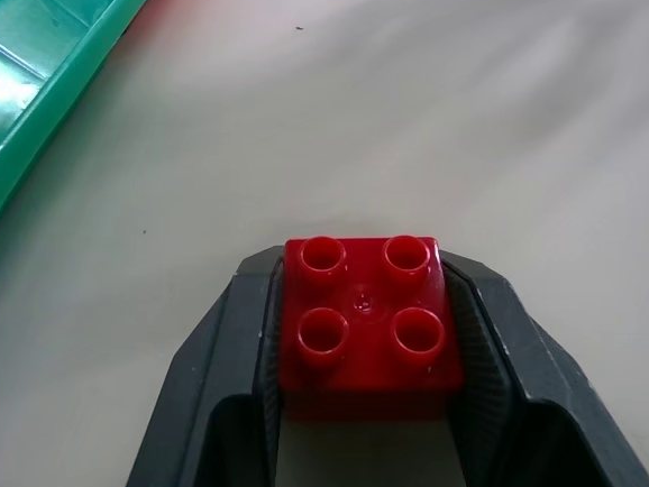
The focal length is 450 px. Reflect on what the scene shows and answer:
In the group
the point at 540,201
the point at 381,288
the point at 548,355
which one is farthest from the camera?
the point at 540,201

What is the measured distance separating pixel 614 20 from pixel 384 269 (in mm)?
168

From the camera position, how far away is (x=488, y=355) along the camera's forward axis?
0.063 metres

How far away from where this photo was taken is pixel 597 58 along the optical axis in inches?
6.26

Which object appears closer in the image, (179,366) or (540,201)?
(179,366)

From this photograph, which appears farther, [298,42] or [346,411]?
[298,42]

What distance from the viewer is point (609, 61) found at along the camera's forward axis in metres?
0.158

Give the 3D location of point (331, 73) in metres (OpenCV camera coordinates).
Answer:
(0.003, -0.062, 0.161)

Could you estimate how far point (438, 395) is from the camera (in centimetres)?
7.2

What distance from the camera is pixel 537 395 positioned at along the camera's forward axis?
5.7 cm

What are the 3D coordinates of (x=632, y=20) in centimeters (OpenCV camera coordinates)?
(12.3, -8.9, 17.2)

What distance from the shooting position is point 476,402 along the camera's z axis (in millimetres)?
67

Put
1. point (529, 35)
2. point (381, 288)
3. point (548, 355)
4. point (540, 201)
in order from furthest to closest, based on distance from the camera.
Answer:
1. point (529, 35)
2. point (540, 201)
3. point (381, 288)
4. point (548, 355)

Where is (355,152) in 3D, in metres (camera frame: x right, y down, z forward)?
(0.009, -0.028, 0.134)

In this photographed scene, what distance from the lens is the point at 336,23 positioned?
0.598 ft

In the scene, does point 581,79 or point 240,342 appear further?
point 581,79

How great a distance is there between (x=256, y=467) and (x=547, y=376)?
0.043 meters

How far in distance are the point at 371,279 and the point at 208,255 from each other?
48 millimetres

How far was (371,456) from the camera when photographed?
0.085m

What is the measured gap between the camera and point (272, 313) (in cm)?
6.9

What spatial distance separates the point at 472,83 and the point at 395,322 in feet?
0.374
